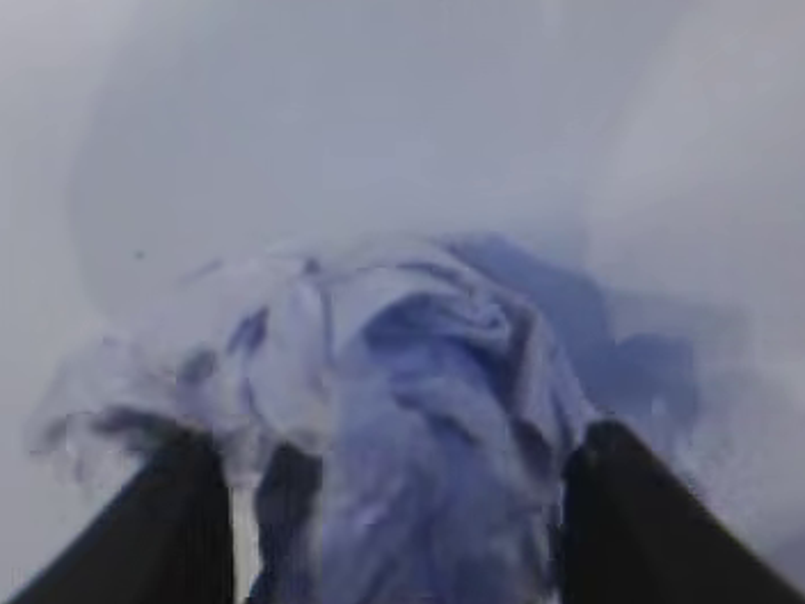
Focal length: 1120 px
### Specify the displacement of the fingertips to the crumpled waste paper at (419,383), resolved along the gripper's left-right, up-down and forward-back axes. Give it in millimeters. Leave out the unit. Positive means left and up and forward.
-2, 18, -12

